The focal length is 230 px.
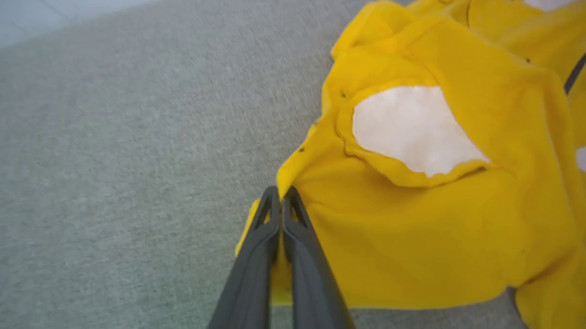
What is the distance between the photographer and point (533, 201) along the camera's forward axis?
0.362 ft

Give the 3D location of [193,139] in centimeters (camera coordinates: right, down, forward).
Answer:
(-6.1, -1.5, 14.3)

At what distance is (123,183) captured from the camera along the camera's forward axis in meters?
0.134

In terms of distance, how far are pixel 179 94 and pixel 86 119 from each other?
0.065 meters

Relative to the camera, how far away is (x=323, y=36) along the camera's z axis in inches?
7.07

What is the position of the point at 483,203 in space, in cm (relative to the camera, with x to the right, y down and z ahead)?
(9.0, 1.9, 11.0)

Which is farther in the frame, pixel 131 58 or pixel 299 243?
pixel 131 58

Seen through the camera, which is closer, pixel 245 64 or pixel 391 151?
pixel 391 151

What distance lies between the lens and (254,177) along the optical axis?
134 mm

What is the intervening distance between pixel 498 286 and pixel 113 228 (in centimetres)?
18.9

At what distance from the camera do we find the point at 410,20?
0.152 metres

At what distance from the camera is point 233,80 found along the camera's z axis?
0.531ft

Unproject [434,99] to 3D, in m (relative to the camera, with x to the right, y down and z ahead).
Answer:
(0.086, -0.040, 0.143)

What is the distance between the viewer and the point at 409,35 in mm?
147

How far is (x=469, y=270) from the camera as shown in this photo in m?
0.103

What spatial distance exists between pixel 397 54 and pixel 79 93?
8.84 inches

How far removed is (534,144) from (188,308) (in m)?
0.190

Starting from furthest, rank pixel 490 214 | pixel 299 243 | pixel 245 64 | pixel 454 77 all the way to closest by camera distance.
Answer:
pixel 245 64 → pixel 454 77 → pixel 490 214 → pixel 299 243

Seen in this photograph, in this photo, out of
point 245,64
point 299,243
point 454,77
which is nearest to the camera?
point 299,243

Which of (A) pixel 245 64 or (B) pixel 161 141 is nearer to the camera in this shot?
(B) pixel 161 141

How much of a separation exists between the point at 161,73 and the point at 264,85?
0.077 m

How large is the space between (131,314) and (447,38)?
0.228m

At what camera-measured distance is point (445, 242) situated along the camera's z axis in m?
0.105
